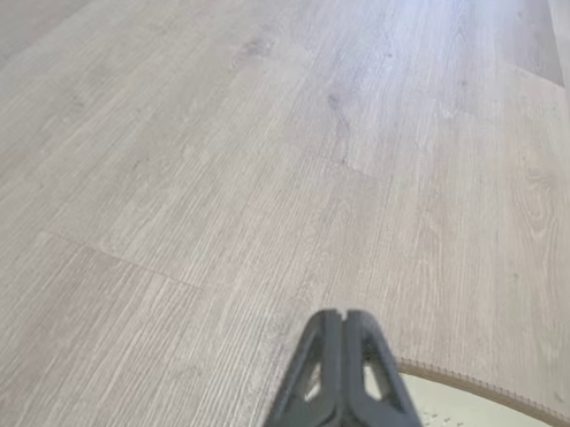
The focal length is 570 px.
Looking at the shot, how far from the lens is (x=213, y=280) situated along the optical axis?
2.164 feet

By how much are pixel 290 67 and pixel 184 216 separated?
1.387ft

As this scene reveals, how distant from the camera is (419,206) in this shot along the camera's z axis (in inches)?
33.39

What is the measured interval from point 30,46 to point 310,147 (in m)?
0.427

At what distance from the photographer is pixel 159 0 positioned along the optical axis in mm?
1064

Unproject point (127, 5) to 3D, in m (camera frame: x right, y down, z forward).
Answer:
(-0.266, -0.354, 1.026)

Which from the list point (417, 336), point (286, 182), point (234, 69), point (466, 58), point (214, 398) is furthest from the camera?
point (466, 58)

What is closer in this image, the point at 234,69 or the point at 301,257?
the point at 301,257

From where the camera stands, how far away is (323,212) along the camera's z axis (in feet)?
2.580

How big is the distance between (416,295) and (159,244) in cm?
32.6

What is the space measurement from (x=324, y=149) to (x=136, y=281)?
0.376 m

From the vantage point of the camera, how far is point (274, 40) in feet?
3.517

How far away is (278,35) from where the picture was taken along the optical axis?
3.583 feet

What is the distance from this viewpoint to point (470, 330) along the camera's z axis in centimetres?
69.9

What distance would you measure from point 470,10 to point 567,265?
2.850ft

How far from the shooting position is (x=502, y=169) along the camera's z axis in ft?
3.217

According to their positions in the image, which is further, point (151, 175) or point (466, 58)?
point (466, 58)

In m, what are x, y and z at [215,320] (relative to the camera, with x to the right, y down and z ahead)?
(-0.076, 0.117, 0.622)

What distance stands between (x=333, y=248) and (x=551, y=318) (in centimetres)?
32.8

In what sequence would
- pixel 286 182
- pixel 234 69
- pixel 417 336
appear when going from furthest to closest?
pixel 234 69 → pixel 286 182 → pixel 417 336

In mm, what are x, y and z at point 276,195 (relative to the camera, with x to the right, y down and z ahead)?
(-11, -25, 787)

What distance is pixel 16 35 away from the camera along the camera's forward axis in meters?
0.890
